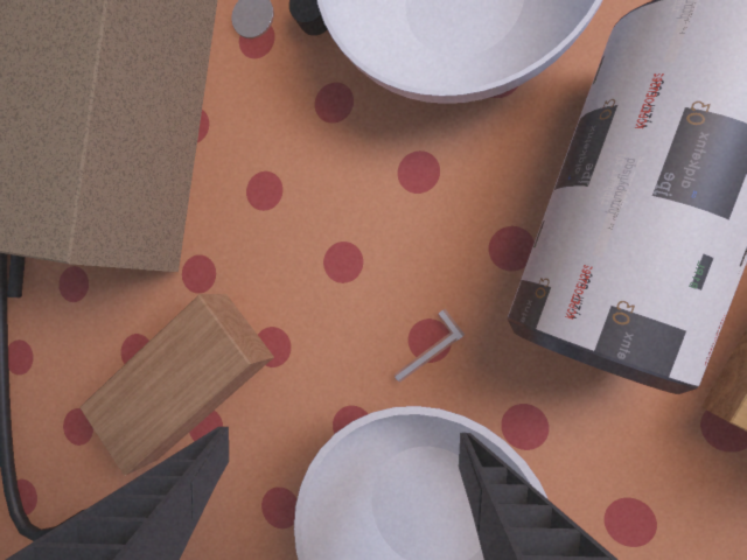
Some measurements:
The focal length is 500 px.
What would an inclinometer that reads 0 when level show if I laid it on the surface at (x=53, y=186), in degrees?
0
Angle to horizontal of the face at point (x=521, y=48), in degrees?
31
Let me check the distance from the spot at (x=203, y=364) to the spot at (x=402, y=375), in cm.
9
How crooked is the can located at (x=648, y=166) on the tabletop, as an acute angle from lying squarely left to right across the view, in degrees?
70
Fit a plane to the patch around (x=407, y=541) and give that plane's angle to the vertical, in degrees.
90
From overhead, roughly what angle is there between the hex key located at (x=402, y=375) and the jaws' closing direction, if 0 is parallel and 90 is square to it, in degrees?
39
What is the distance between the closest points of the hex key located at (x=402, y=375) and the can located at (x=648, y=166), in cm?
3
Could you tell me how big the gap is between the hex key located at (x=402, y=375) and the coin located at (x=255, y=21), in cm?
17
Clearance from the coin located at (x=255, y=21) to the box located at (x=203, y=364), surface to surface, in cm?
13
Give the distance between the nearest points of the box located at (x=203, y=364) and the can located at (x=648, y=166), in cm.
11
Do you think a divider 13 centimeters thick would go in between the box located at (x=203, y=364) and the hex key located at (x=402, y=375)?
nope
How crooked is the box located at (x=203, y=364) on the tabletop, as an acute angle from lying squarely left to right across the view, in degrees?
40
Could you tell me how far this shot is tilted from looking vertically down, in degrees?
14
